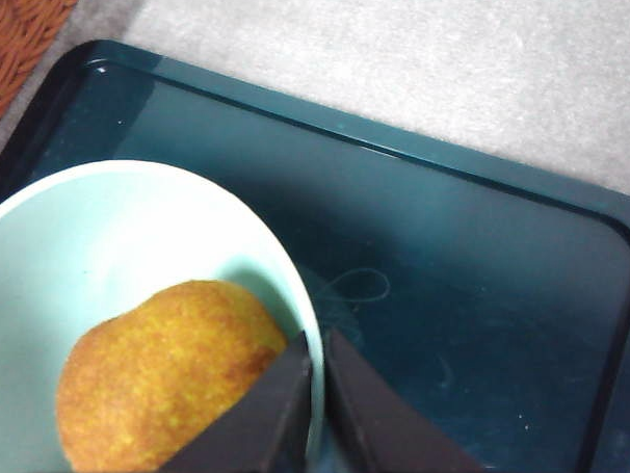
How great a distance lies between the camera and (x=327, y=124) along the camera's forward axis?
0.190 meters

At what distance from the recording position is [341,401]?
91 mm

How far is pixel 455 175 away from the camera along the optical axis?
0.583 feet

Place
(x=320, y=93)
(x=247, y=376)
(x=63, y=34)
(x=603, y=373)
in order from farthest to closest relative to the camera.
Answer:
(x=63, y=34), (x=320, y=93), (x=603, y=373), (x=247, y=376)

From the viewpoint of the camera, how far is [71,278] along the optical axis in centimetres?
16.2

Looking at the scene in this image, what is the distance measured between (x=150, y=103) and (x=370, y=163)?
4.05 inches

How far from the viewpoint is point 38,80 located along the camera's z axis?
22.6 centimetres

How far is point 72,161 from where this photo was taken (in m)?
0.208

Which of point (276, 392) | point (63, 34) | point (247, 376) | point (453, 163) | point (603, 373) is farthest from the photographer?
point (63, 34)

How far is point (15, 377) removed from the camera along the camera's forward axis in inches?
5.98

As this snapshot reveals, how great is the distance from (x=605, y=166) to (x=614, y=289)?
0.046 meters

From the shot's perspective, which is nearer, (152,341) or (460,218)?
(152,341)

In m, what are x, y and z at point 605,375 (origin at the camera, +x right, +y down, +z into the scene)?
(0.094, 0.045, 0.153)

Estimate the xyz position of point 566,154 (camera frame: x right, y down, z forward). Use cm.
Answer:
(9.4, -3.1, 17.7)

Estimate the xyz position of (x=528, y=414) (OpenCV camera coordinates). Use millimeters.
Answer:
(70, 58, 154)

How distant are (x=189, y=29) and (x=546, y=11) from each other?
0.156 meters

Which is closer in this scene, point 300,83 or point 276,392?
point 276,392

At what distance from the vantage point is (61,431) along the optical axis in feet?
0.428

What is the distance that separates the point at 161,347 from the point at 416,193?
10.6 centimetres

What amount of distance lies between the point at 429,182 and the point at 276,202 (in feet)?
0.199

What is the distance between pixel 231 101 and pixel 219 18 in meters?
0.048

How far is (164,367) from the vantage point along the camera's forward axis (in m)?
0.123

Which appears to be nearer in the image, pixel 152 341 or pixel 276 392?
pixel 276 392
